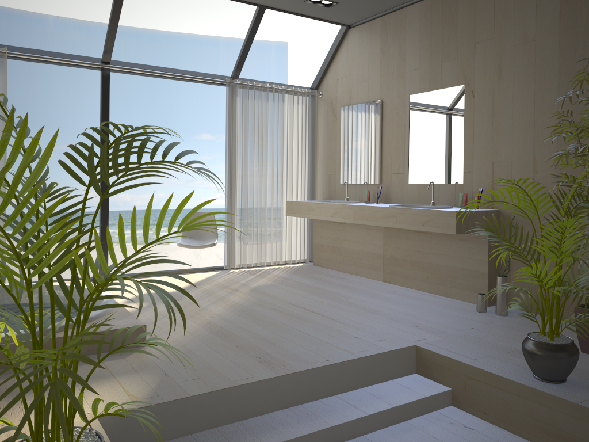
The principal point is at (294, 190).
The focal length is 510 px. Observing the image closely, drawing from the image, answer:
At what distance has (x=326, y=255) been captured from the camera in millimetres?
5855

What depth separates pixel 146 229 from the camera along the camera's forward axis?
54.5 inches

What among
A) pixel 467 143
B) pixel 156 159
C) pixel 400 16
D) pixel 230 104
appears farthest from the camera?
pixel 156 159

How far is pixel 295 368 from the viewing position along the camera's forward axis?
265 cm

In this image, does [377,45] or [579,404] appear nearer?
[579,404]

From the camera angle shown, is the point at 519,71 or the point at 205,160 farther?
the point at 205,160

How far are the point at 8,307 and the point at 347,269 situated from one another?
127 inches

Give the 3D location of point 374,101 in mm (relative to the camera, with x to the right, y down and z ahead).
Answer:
(843, -933, 5350)

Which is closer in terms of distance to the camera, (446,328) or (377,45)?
(446,328)

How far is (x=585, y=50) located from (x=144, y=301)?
379cm

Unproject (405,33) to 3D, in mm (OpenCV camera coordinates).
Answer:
(1096, -1548, 5012)

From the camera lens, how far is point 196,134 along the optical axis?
1564 centimetres

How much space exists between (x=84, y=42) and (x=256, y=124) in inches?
427

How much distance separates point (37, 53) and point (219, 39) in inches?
461

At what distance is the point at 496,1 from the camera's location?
13.6 feet

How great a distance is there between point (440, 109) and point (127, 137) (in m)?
3.65

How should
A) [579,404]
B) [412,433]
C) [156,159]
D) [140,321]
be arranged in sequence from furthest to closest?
[156,159] > [140,321] > [412,433] > [579,404]

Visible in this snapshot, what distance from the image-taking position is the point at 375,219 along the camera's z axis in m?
4.59

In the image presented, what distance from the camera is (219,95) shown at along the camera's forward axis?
51.9 feet

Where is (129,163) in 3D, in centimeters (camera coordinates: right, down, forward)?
(-48, -8, 148)

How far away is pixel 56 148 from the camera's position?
46.2ft

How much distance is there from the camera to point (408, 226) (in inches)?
167

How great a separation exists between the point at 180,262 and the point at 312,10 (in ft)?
14.5
